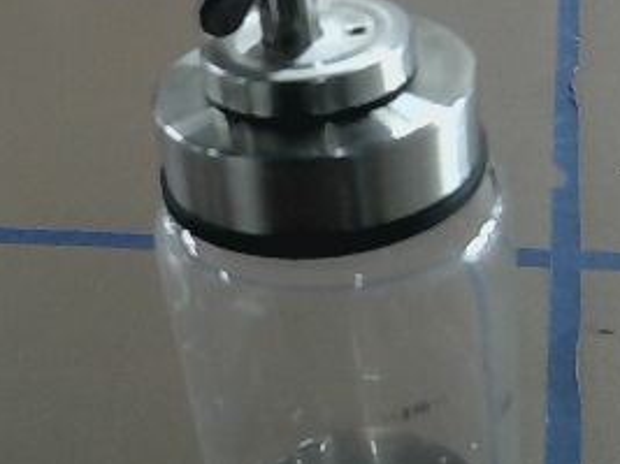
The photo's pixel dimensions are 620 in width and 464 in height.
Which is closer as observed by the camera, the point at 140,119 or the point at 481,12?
the point at 140,119

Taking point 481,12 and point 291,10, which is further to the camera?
point 481,12

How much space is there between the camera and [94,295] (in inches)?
15.63

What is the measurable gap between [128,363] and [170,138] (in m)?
0.217

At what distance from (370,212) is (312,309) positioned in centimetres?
1.8

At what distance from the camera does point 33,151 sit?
490mm

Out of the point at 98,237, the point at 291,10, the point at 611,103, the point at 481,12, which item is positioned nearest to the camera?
the point at 291,10

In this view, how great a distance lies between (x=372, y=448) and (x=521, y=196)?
260 millimetres

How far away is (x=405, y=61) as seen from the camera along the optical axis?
0.159m

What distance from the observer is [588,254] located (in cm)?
39.4

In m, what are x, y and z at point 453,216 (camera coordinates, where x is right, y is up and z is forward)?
(0.021, 0.002, 0.162)

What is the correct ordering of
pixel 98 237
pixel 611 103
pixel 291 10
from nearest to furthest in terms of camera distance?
pixel 291 10 → pixel 98 237 → pixel 611 103

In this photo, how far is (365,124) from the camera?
0.504 feet

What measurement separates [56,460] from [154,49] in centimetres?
28.8

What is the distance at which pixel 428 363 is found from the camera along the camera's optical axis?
17.1 centimetres

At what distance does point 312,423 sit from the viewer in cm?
17.5

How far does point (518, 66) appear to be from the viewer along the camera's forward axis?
20.06 inches

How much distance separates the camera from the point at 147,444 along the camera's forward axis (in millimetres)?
334

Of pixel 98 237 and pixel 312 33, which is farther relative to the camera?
pixel 98 237

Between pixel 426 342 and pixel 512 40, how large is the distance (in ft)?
1.270

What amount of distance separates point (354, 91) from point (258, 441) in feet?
0.206

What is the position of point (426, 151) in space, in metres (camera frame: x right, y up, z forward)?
(0.016, 0.011, 0.155)

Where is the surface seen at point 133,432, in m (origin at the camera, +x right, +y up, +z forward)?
(-0.056, -0.064, 0.339)
